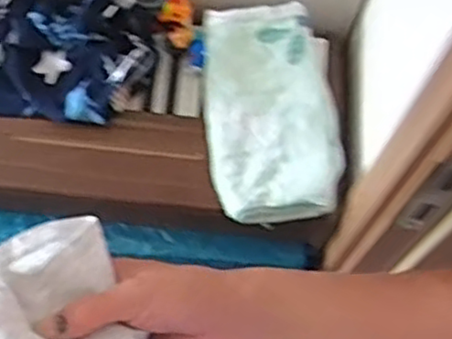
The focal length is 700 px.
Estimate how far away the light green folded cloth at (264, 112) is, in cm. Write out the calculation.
Opposite edges: (259, 6), (284, 223)
Physical span ≈ 25.7 cm
Span in pixels = sqrt((284 - 259)^2 + (223 - 6)^2) = 218 px
Depth = focal length * physical span / span in pixels = 700 * 25.7 / 218 = 82.5 cm
